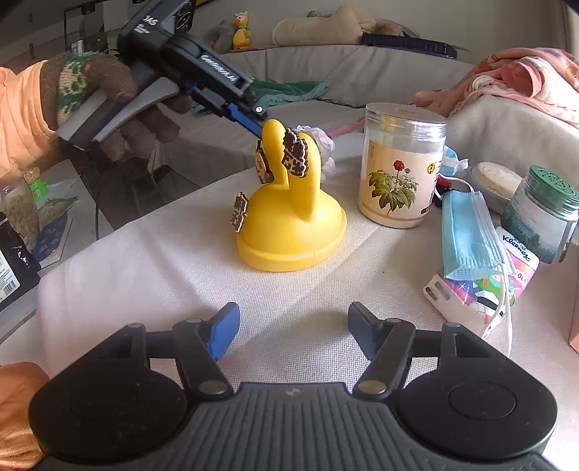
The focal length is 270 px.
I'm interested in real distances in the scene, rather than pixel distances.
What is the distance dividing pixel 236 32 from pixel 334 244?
1.84 m

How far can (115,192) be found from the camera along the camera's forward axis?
52.99 inches

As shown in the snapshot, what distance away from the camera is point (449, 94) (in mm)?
413

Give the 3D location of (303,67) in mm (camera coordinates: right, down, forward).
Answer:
(52, -813, 1061)

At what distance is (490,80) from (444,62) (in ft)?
1.96

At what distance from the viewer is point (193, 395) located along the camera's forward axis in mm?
51

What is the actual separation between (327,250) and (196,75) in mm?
180

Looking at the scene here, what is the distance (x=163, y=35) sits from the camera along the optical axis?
0.15 meters

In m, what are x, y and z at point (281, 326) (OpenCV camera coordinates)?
(-0.007, 0.052, 0.164)

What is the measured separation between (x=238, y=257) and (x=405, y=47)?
1028 millimetres

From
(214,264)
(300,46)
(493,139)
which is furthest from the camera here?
(300,46)

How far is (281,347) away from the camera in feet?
0.50

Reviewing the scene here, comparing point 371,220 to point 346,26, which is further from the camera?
point 346,26

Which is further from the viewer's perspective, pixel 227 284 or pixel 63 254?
pixel 63 254

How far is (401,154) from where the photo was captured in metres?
0.20

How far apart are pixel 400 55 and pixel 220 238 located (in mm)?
1001

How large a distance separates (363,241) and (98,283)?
23.7 centimetres

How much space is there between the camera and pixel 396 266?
19.8 cm

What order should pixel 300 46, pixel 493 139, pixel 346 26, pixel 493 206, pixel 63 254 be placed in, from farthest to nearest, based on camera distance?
1. pixel 300 46
2. pixel 346 26
3. pixel 63 254
4. pixel 493 139
5. pixel 493 206

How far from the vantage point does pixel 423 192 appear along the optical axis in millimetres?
213

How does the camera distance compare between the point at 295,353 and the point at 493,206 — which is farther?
the point at 493,206

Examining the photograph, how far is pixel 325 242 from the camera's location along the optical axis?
0.20 meters

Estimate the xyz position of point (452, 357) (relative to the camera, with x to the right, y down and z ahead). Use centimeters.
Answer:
(4.6, 3.3, 6.3)
